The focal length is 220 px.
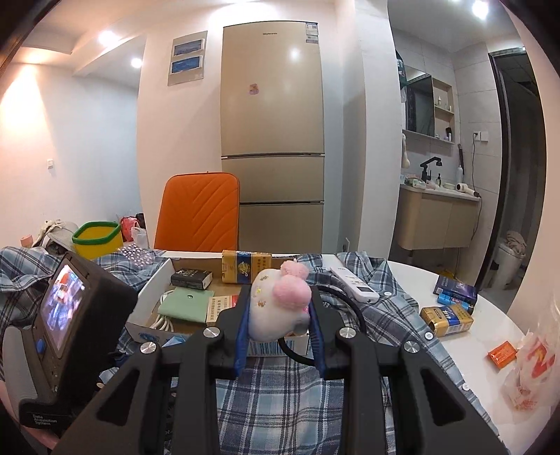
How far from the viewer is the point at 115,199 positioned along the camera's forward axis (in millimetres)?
2438

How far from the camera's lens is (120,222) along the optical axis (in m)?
2.56

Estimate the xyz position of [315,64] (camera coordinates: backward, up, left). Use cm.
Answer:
(-82.3, 87.0, -17.9)

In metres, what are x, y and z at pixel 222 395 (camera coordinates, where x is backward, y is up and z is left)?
(-0.173, -0.166, 0.060)

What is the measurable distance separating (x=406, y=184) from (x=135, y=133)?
363.7cm

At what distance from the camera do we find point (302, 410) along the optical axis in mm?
151

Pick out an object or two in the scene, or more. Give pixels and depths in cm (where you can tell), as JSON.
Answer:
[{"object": "remote", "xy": [354, 280], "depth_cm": 33.5}, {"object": "yellow basket", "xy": [98, 238]}, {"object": "box", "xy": [154, 284], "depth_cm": 30.5}, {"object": "orange chair", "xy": [200, 214], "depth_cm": 67.3}, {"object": "shirt", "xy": [280, 396], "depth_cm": 17.6}]

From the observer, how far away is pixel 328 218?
65.72 inches

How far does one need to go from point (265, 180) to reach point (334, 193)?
2.436 feet

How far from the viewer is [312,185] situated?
3.449 ft

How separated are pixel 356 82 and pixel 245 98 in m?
0.71

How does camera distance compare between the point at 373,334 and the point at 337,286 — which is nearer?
the point at 373,334

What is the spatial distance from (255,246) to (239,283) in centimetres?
80.6

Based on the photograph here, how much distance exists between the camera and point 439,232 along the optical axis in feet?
3.93

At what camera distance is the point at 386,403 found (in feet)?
0.48

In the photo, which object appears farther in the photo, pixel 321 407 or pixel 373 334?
pixel 373 334

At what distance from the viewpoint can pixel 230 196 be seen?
626mm
